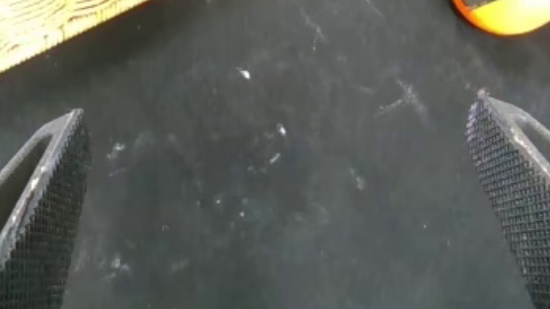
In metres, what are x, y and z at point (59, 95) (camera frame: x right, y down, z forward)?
(-0.109, -0.030, 0.249)

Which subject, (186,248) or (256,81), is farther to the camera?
(256,81)

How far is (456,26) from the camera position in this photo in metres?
0.325

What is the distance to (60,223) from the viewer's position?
0.327 feet

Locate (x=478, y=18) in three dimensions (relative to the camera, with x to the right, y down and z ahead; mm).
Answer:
(122, -82, 313)

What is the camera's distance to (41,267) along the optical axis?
8.9cm

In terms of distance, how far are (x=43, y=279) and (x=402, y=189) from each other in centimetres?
22.0

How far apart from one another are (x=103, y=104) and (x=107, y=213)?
2.20 inches

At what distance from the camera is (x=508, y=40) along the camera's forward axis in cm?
33.3

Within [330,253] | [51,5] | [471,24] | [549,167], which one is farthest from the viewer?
[471,24]

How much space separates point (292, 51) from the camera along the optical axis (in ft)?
0.948

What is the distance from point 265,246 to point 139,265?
61 millimetres

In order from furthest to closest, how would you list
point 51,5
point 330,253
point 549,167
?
point 330,253 → point 51,5 → point 549,167

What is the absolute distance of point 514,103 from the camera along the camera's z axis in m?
0.319

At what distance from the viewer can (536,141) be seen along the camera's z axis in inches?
4.07

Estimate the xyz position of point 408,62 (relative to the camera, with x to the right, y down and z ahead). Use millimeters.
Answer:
(79, -55, 307)

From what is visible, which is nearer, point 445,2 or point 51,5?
point 51,5

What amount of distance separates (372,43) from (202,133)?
118 mm

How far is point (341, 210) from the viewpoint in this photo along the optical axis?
0.268 metres

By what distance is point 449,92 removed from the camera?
0.308 meters

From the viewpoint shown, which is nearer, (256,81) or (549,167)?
(549,167)

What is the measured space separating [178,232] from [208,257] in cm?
1.9

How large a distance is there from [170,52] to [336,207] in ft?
0.394
